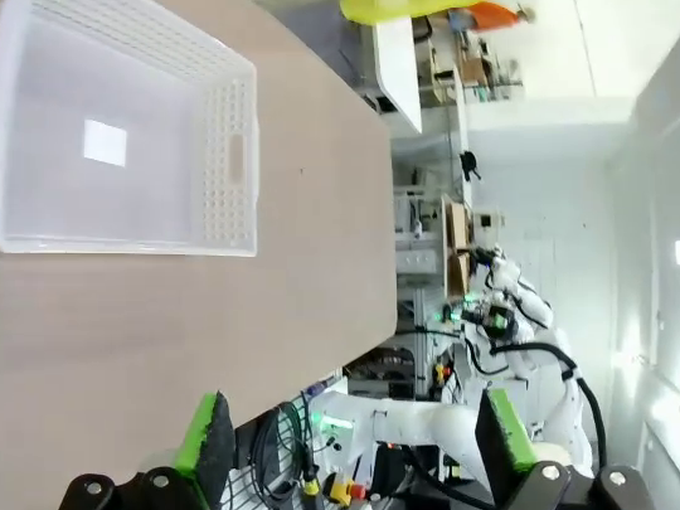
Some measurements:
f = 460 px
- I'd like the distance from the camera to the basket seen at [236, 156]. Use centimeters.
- around 47.0 centimeters
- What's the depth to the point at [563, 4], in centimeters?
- around 391.5 centimeters
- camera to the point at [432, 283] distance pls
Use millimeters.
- around 2963 millimeters
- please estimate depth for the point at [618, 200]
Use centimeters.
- around 416.1 centimeters
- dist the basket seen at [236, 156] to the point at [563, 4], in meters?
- around 4.950 meters
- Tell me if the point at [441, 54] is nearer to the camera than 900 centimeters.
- yes
